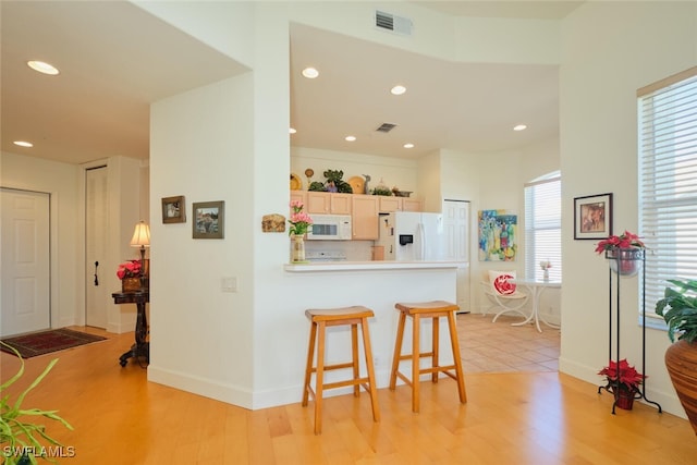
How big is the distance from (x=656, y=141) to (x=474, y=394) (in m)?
2.40

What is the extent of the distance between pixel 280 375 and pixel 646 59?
3.71 meters

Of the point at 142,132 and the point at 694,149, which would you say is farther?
the point at 142,132

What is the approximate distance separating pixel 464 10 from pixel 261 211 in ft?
8.41

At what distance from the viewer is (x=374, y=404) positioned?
2336 mm

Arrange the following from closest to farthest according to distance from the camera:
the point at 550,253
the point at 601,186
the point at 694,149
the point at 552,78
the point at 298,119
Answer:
the point at 694,149, the point at 601,186, the point at 552,78, the point at 298,119, the point at 550,253

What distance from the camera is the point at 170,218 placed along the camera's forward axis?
2.99 meters

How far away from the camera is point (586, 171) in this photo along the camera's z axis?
3.02m

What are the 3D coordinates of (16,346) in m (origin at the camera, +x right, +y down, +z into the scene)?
(-4.06, 1.40, 4.14)

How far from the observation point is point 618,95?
109 inches

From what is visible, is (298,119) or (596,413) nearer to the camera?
(596,413)

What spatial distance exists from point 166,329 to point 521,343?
3.96 metres

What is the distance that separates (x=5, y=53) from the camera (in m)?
2.32

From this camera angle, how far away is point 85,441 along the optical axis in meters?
2.12

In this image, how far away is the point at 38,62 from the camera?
8.00 ft

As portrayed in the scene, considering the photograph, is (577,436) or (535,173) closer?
(577,436)

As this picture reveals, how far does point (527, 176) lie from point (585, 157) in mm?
2911

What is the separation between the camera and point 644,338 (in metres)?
2.42

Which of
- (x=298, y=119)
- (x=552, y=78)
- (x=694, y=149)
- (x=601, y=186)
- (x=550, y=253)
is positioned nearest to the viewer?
(x=694, y=149)

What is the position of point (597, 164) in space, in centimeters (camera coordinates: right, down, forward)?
(215, -58, 293)

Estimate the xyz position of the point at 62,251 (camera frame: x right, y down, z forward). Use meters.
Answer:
(-4.37, 0.28, 5.17)

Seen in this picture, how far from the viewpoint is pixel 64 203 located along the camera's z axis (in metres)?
5.22

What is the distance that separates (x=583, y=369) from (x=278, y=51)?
375 cm
